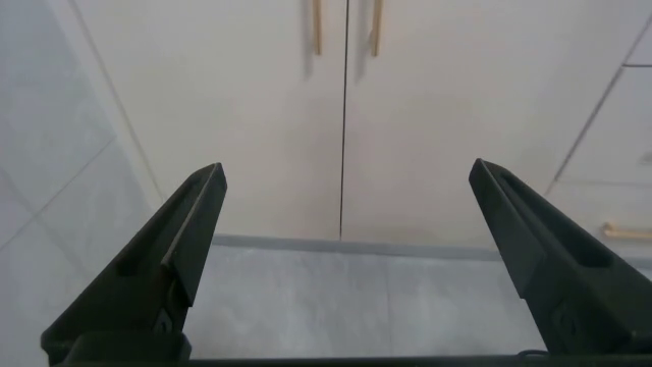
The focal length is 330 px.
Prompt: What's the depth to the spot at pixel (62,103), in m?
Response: 0.517 meters

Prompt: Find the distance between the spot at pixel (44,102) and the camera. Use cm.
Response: 48.6 centimeters

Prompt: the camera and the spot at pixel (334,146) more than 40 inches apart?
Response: no

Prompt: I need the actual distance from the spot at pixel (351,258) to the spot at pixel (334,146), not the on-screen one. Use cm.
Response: 41.1 centimeters

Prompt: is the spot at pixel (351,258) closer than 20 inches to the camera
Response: no

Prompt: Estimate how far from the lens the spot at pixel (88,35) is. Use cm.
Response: 51.1 centimeters

